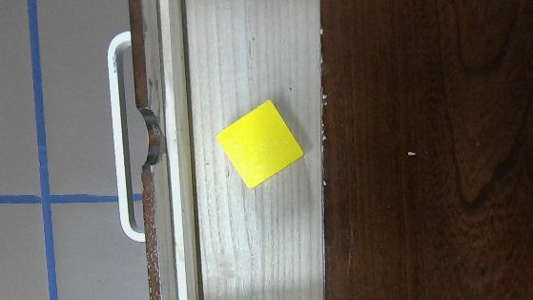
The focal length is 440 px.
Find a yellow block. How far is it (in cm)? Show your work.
Pixel: (259, 144)
Endpoints: (232, 162), (287, 126)
Size in pixels = √((287 − 232)² + (162 − 126)²) = 66 px
Actual size ≈ 5.0 cm
Depth = focal length × actual size ÷ size in pixels = 440 × 5.0 ÷ 66 = 33.3 cm
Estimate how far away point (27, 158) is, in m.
0.514
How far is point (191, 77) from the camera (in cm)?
37.7
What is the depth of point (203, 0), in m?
0.369
